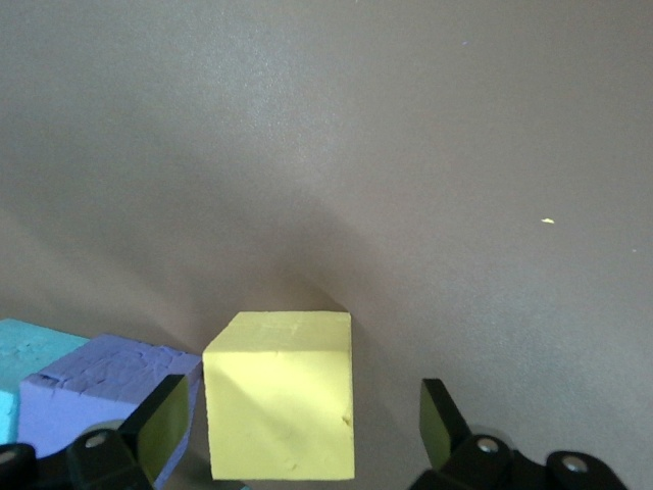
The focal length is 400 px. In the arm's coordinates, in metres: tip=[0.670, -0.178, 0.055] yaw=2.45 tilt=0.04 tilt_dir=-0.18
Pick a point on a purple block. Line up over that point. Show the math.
Purple block: pixel (97, 392)
Where the gripper would land: (304, 399)
Offset right in the image: about -0.092 m
Offset up in the image: about 0.000 m
Image right, in the arm's axes = (cos(yaw), sin(yaw)) = (cos(2.45), sin(2.45)) = (-0.770, 0.638)
Image up, in the arm's axes = (-sin(yaw), cos(yaw)) = (-0.638, -0.770)
Move = offset right * image right + offset up * image up = -0.092 * (-0.770, 0.638) + 0.000 * (-0.638, -0.770) = (0.071, -0.059) m
Target = tip + move = (0.670, -0.178) + (0.071, -0.059) = (0.741, -0.237) m
Distance to move = sqrt(0.071^2 + (-0.059)^2) = 0.092 m
Already lined up (within 0.02 m)? 0.092 >= 0.02, so no
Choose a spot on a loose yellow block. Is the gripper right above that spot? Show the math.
Loose yellow block: pixel (281, 403)
Where the gripper would land: (304, 399)
Offset right in the image: about -0.010 m
Offset up in the image: about -0.002 m
Image right, in the arm's axes = (cos(yaw), sin(yaw)) = (cos(2.45), sin(2.45)) = (-0.770, 0.638)
Image up, in the arm's axes = (-sin(yaw), cos(yaw)) = (-0.638, -0.770)
Move = offset right * image right + offset up * image up = -0.010 * (-0.770, 0.638) + (-0.002) * (-0.638, -0.770) = (0.009, -0.005) m
Target = tip + move = (0.670, -0.178) + (0.009, -0.005) = (0.679, -0.183) m
Distance to move = sqrt(0.009^2 + (-0.005)^2) = 0.010 m
Lined up (within 0.02 m)? 0.010 < 0.02, so yes
